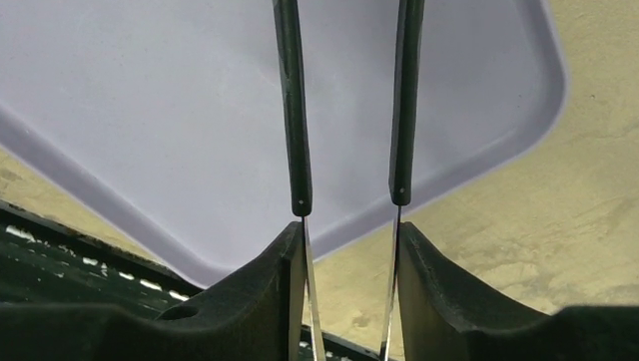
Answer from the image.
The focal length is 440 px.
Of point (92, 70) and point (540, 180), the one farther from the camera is point (540, 180).
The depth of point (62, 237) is 246 millimetres.
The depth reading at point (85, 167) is 214 millimetres.
